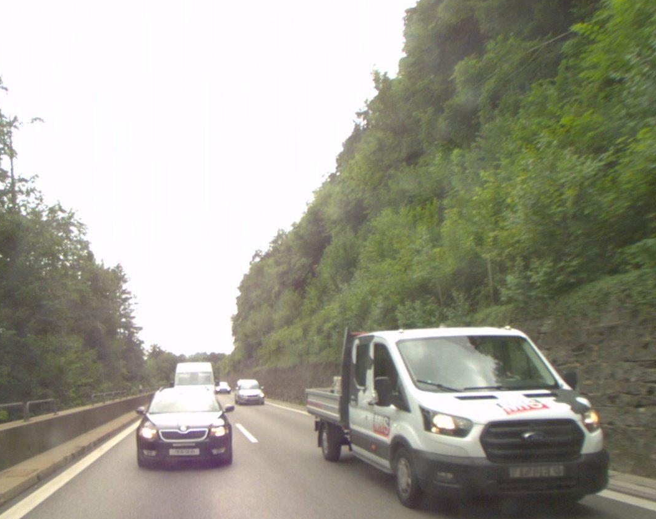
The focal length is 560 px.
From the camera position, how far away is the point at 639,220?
11.1 meters

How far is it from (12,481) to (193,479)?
297cm

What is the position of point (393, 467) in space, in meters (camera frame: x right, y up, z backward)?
(0.83, -2.73, -7.46)

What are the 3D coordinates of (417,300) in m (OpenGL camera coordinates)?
(2.56, -1.37, -19.06)

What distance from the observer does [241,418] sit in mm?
22960

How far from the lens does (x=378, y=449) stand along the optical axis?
757cm

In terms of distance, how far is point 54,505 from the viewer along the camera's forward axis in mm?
6772

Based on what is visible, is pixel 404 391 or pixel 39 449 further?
pixel 39 449

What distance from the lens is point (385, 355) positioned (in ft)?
29.5

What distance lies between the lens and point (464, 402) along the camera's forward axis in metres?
8.10

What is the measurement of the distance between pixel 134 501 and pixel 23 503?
165 cm

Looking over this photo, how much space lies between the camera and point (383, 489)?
26.6 feet

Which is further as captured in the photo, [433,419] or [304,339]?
[304,339]

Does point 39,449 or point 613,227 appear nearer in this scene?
point 39,449

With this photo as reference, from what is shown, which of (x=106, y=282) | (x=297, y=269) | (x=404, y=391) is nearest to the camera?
(x=404, y=391)

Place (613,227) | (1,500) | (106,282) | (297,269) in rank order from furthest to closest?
1. (297,269)
2. (106,282)
3. (613,227)
4. (1,500)

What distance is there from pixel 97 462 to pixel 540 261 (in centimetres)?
972

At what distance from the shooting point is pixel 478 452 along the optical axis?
763 centimetres

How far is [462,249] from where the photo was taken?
54.0ft

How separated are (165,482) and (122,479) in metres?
0.94

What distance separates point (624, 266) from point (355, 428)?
17.5 ft

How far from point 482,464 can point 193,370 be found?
20777mm

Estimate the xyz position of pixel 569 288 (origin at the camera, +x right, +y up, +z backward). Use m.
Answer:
(4.07, -0.64, -11.44)
